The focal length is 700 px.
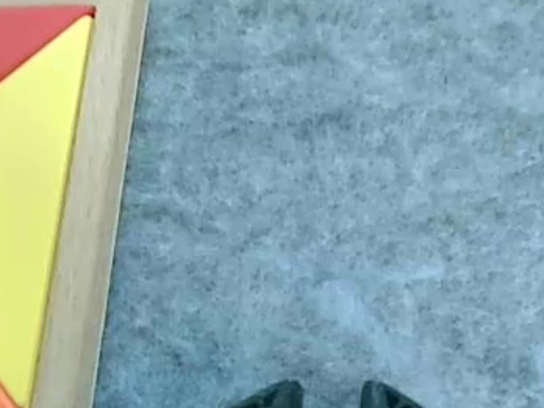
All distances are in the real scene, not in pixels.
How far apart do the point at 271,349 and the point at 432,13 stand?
3.61 inches

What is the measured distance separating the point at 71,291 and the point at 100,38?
0.064m

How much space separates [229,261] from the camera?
0.163 m

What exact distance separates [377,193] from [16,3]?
10.4cm

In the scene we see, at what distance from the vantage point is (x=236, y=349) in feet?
0.508

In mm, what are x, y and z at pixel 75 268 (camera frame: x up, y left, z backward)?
(-14, 43, -161)

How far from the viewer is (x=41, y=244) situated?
6.44 inches

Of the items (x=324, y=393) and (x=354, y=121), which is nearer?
(x=324, y=393)

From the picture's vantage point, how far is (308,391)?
148mm

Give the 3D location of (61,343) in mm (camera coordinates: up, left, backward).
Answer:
(-30, 45, -155)

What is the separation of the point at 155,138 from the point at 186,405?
0.066 m

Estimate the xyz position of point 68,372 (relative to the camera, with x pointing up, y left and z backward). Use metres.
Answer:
(-0.036, 0.043, -0.153)

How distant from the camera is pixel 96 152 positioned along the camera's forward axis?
17.1cm

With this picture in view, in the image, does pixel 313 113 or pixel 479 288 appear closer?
pixel 479 288

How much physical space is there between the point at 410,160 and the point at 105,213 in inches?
2.80

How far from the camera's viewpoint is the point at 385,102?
170 mm

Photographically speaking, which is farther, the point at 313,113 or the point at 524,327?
the point at 313,113

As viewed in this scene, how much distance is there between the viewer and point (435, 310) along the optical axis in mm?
149

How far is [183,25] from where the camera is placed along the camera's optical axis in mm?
190

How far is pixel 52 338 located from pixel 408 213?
0.271 feet

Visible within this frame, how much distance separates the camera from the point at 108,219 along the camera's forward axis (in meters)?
0.168
